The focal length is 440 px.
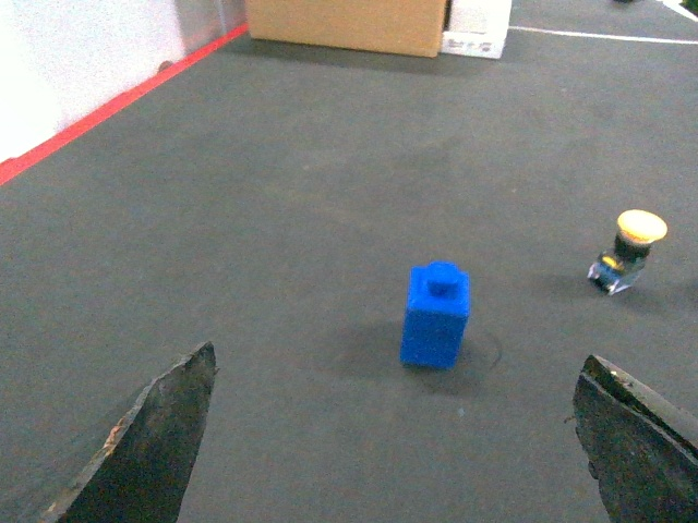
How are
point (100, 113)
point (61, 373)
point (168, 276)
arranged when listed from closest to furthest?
point (61, 373) < point (168, 276) < point (100, 113)

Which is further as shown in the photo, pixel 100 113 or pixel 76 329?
pixel 100 113

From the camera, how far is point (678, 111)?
0.830 m

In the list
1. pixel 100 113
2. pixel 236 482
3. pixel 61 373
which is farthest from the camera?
pixel 100 113

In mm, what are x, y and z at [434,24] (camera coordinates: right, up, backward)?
(170, 550, -972)

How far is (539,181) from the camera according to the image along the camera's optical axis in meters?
0.618

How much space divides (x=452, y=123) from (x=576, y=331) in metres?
0.469

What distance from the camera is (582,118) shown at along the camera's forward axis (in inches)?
31.30

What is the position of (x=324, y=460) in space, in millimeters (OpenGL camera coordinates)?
(-24, -137, -318)

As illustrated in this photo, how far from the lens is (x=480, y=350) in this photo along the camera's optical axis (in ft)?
1.283

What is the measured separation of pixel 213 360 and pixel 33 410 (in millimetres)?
333

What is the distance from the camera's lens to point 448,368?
0.377 metres

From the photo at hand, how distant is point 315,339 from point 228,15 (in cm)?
109.1

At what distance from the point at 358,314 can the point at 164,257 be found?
226mm

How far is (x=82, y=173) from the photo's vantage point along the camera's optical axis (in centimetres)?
60.7

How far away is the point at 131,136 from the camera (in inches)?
27.30

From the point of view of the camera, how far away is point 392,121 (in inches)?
29.87

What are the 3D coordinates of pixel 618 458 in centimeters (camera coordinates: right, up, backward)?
(5.0, -3.6, -8.4)

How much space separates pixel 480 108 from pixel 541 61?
14.30 inches

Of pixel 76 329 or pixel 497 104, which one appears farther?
pixel 497 104

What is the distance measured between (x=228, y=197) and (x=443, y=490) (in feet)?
1.404

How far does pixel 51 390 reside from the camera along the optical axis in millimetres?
354

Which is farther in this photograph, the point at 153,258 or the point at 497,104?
the point at 497,104
